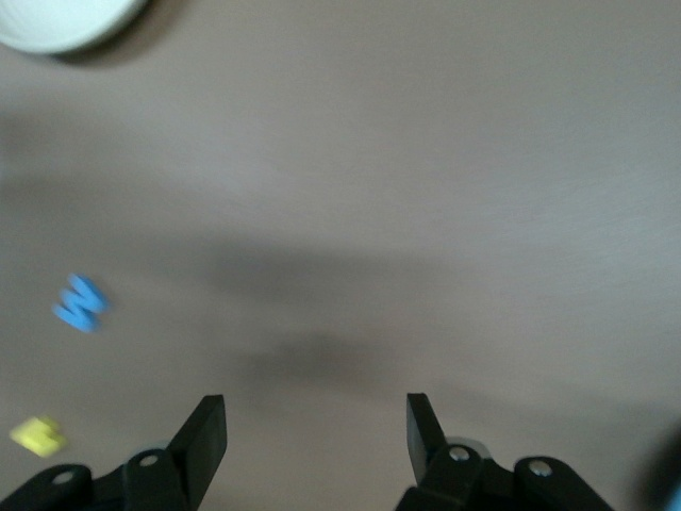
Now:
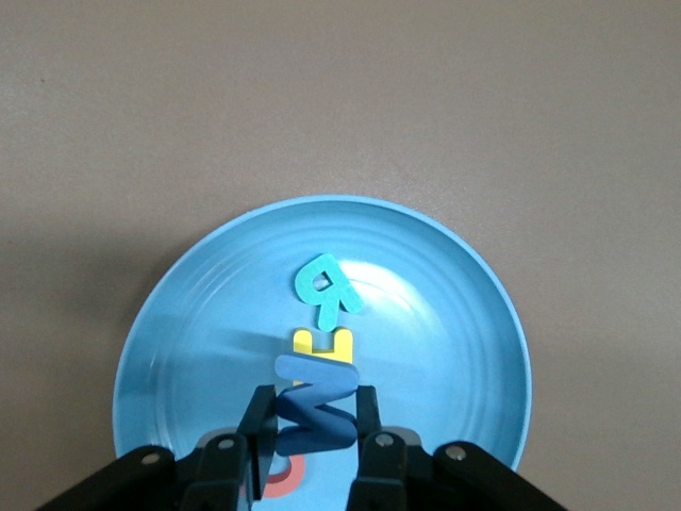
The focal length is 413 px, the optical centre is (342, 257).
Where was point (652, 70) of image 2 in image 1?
out of view
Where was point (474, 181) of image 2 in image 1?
out of view
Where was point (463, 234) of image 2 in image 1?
out of view
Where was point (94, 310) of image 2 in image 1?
[601, 471]
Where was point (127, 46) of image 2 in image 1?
[613, 260]
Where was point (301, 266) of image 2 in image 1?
out of view
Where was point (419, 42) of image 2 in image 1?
out of view
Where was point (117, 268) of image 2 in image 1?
[619, 439]
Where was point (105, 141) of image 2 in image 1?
[601, 337]
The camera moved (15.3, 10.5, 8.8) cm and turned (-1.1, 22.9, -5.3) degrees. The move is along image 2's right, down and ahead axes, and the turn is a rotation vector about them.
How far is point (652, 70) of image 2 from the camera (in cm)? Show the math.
Match in image 1: out of view, so can't triangulate
Estimated depth ~ 23.5 cm
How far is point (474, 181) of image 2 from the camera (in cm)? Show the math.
Match in image 1: out of view, so can't triangulate
Estimated depth ~ 22.1 cm
